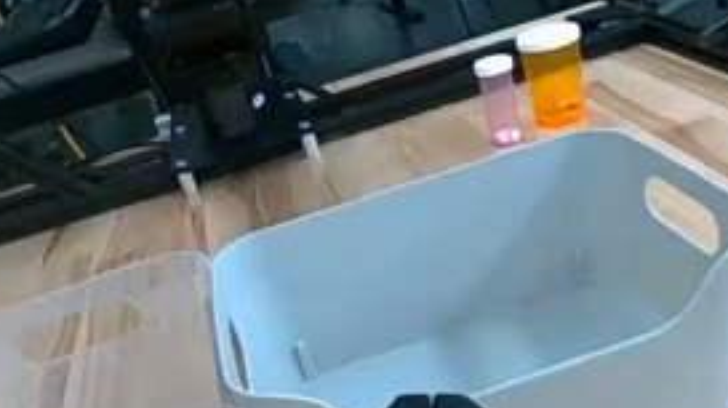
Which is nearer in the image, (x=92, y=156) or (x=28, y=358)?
(x=28, y=358)

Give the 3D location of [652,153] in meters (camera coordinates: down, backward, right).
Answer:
(-0.021, -0.377, 0.124)

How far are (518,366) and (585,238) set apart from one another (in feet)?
0.246

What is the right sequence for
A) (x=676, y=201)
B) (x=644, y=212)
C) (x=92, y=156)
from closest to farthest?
1. (x=644, y=212)
2. (x=676, y=201)
3. (x=92, y=156)

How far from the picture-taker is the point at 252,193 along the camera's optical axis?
26.94 inches

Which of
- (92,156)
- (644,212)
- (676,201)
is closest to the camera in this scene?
(644,212)

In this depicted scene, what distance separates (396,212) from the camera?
401 millimetres

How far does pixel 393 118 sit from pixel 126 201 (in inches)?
9.37

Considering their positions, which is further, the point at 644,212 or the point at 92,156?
the point at 92,156

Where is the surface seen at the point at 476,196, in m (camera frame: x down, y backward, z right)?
(-0.003, -0.406, 0.052)

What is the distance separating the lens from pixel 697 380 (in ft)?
0.997

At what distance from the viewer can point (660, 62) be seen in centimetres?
71.7

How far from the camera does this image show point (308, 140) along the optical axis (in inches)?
28.67

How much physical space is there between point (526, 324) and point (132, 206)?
0.415m

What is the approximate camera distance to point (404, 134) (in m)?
0.718

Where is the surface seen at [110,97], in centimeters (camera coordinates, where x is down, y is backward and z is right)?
(-13.1, -109.2, -31.6)

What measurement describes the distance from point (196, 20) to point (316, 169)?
14.9 centimetres

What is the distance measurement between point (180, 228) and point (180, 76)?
0.145 m

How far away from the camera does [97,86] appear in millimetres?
1080

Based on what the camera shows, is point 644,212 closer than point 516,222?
Yes

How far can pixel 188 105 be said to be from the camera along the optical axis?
78.0 cm

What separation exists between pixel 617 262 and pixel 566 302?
32 mm

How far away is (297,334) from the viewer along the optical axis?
0.408m
